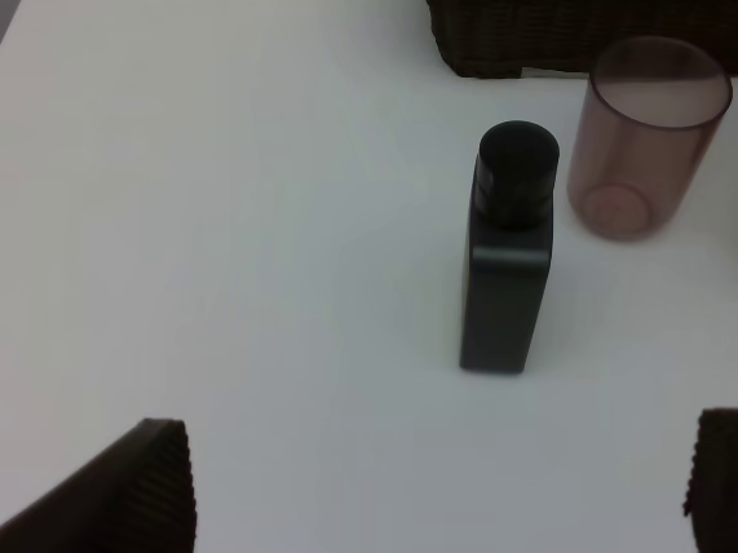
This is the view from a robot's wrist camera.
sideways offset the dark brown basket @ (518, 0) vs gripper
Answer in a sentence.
Measured sideways from the fingers, the position of the dark brown basket @ (518, 0) is 2.2 in to the right.
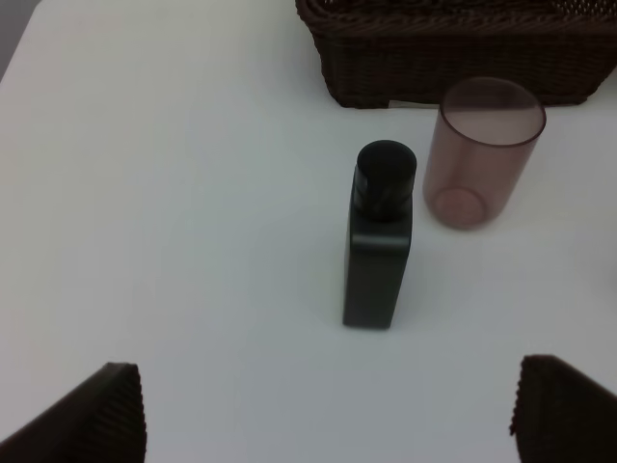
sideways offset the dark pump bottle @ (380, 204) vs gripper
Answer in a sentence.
Measured sideways from the fingers, the position of the dark pump bottle @ (380, 204) is 1.3 in to the right.
